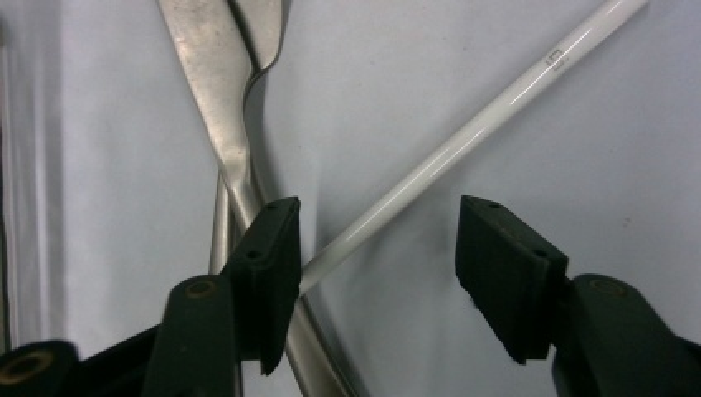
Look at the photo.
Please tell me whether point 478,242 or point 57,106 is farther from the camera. point 57,106
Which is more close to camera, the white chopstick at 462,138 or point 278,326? point 278,326
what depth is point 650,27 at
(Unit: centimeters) 10.2
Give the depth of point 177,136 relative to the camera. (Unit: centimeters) 12.4
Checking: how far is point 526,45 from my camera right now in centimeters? 10.6
